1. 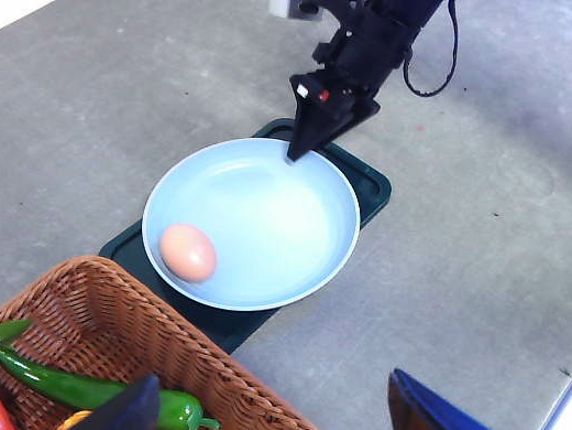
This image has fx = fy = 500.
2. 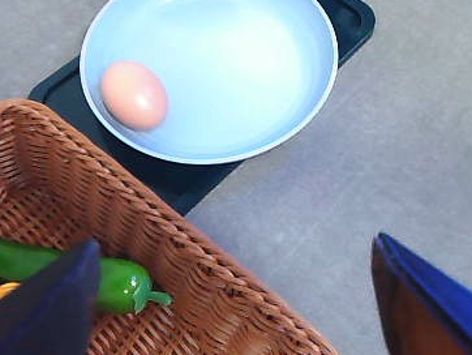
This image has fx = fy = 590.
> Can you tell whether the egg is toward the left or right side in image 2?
Left.
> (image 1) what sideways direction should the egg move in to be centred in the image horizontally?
Right.
